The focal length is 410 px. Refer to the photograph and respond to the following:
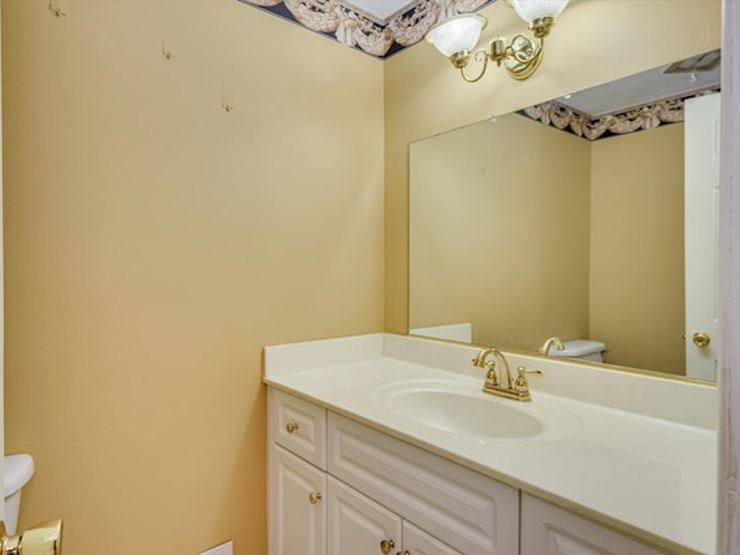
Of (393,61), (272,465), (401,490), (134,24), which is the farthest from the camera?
(393,61)

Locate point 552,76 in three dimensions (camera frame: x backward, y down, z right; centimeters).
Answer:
(-132, -64, 58)

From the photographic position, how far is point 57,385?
1.14 metres

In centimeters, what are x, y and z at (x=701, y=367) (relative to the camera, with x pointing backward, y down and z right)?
(-106, 23, 85)

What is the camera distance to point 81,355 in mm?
1175

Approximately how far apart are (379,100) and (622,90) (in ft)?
3.33

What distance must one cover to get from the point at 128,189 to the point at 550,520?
137cm

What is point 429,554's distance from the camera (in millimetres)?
959

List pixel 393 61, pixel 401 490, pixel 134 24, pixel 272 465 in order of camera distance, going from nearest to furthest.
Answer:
pixel 401 490 → pixel 134 24 → pixel 272 465 → pixel 393 61

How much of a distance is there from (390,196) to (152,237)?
101cm

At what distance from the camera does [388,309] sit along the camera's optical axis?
1.90 meters

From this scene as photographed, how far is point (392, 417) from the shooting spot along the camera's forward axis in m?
1.10

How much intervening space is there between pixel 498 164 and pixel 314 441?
1.17m

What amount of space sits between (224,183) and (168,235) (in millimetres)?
261

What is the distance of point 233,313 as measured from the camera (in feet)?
4.80

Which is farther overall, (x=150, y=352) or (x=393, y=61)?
(x=393, y=61)

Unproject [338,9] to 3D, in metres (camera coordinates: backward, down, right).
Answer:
(-1.72, -1.12, -0.13)

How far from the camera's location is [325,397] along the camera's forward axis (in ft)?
4.23

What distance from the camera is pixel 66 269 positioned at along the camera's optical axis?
1.15 m

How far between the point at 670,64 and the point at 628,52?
12cm

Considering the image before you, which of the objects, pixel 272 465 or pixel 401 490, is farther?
pixel 272 465

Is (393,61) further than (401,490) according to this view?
Yes

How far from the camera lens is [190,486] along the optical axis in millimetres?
1371
